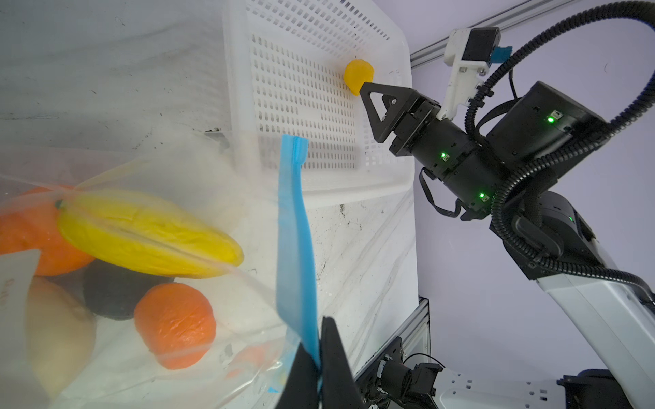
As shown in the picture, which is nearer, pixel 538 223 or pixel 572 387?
pixel 538 223

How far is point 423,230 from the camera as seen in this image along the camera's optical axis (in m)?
0.75

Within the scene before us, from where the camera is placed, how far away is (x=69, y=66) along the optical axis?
192 millimetres

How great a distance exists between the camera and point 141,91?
0.23m

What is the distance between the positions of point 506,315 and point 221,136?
813 mm

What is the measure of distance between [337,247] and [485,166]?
0.27 meters

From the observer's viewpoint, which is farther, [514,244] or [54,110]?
[514,244]

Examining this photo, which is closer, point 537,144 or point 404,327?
point 537,144

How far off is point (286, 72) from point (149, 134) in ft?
0.69

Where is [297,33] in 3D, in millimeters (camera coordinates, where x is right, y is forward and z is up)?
(-36, 349, 238)

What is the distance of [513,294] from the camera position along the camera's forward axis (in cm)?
61.7

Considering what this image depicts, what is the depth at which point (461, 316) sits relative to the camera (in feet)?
2.34

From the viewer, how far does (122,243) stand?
6.48 inches

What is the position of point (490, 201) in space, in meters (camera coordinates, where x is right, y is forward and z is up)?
(0.180, 0.245, 0.000)

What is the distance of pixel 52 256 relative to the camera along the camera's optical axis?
15.8cm

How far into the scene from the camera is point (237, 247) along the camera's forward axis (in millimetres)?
232

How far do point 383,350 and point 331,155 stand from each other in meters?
0.46
